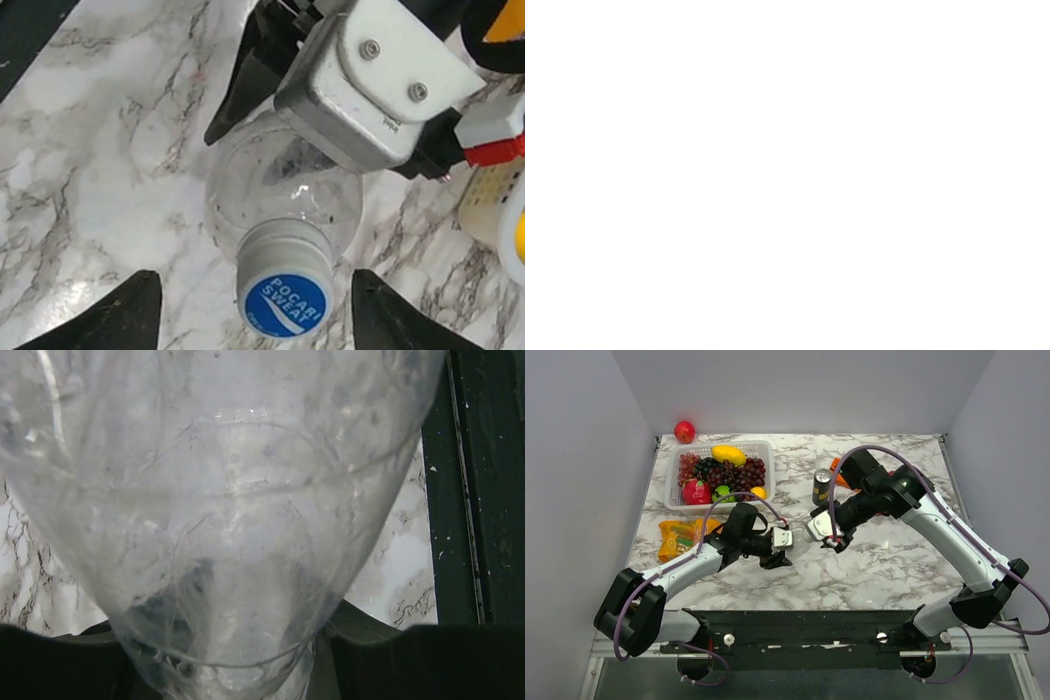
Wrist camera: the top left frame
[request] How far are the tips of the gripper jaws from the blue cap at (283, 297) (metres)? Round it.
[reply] approx 0.02 metres
